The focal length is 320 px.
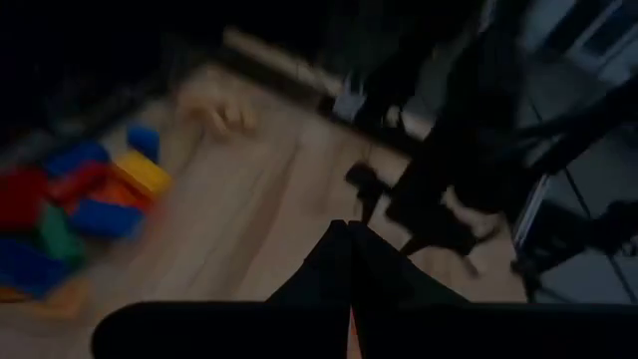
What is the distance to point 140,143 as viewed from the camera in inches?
15.97

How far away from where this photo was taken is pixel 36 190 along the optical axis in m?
0.34

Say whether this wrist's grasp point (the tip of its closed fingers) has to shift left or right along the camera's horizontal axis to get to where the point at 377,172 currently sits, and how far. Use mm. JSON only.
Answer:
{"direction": "right", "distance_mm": 103}

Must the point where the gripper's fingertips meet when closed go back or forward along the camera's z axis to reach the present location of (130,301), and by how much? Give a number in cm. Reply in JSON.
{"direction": "forward", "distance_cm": 23.0}

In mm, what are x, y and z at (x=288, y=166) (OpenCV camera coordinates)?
(-58, -30, 570)

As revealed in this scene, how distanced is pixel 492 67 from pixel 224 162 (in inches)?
15.58

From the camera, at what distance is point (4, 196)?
12.53 inches

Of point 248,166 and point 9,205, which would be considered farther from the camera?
point 248,166

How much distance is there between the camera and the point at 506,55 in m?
0.35

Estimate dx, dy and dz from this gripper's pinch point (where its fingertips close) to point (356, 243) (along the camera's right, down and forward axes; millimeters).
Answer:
(-1, -3, -23)

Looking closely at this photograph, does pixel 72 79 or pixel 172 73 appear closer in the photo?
pixel 72 79

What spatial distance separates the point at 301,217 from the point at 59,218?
0.968ft

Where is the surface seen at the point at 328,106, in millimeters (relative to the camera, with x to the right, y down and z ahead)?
(16, -178, 748)

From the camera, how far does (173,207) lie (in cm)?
43.0

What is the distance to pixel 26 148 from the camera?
1.161 feet

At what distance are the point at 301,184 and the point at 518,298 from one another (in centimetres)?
42.2

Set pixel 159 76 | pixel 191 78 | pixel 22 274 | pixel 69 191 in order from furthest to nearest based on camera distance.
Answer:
pixel 191 78
pixel 159 76
pixel 69 191
pixel 22 274

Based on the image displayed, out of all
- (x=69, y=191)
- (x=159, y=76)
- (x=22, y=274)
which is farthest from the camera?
(x=159, y=76)

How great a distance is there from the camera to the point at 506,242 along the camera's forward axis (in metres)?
0.65

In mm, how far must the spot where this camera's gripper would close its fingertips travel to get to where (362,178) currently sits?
334

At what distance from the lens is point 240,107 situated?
60.2 cm

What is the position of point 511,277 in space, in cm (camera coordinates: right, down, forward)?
(34.5, 17.1, 57.9)

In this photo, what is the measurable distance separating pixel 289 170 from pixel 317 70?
38.1cm

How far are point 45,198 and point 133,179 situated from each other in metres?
0.08

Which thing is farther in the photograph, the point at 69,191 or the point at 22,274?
the point at 69,191

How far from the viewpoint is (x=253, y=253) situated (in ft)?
1.41

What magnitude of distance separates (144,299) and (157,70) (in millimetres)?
351
